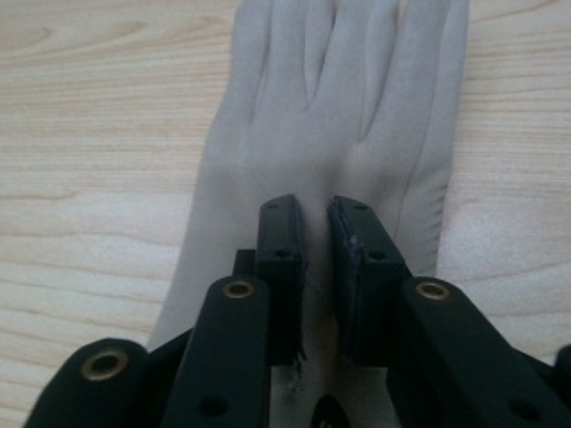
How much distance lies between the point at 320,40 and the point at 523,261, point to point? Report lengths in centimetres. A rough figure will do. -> 10 centimetres.
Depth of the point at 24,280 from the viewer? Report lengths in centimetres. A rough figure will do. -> 12 centimetres.
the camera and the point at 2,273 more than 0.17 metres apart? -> Nope.
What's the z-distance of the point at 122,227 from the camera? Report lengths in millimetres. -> 130 millimetres.
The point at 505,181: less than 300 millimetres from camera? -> Yep.
